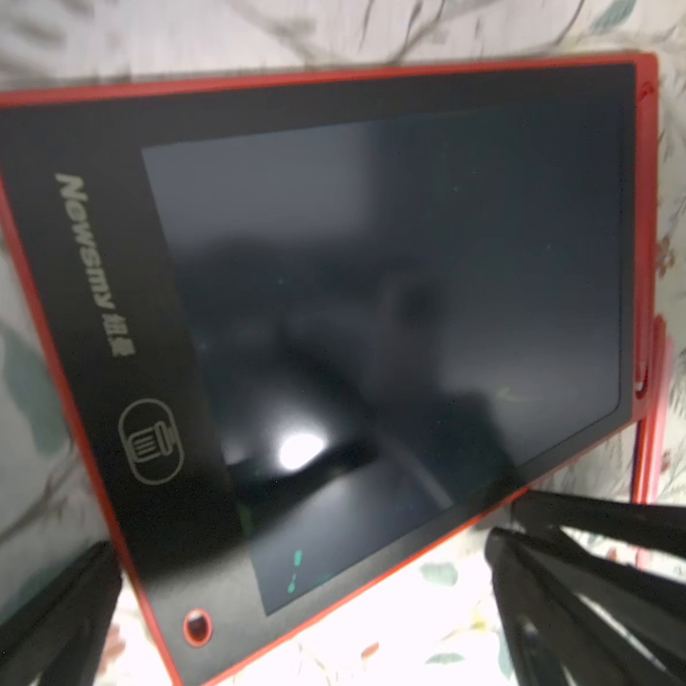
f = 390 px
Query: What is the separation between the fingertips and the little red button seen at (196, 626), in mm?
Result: approx. 35 millimetres
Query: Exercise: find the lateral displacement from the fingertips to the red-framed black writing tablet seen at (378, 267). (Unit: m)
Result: right: 0.021 metres
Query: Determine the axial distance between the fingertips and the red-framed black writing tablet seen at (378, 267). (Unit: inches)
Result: approx. 1.8 inches
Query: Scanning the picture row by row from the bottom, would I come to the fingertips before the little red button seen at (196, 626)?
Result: no
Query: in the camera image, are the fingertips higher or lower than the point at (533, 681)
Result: higher
